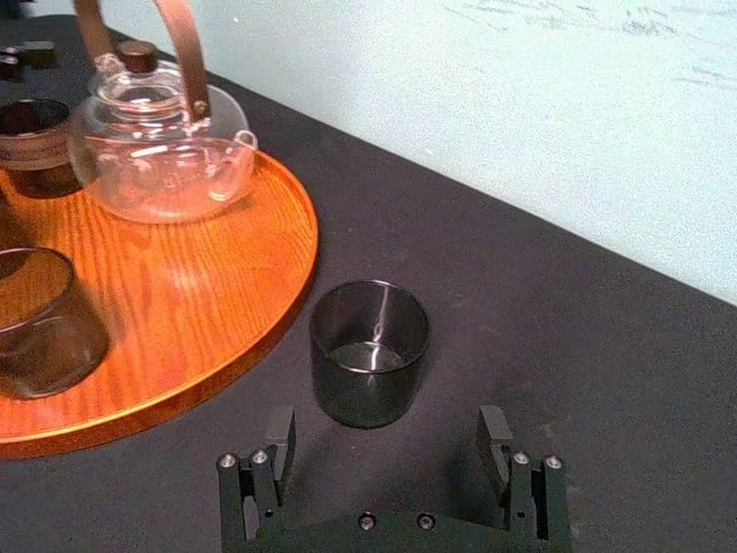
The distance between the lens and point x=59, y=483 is nine inches.
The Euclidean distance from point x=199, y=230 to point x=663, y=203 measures fifteen inches.
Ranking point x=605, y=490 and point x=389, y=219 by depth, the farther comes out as point x=389, y=219.
